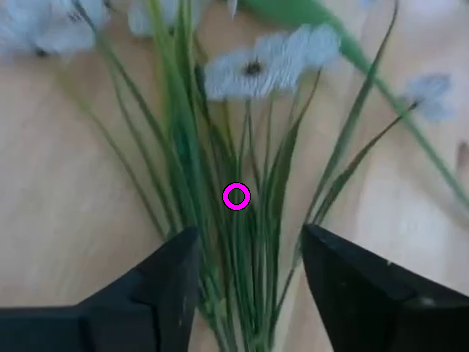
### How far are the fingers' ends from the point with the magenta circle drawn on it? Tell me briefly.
Around 5.1 centimeters, I'd say.

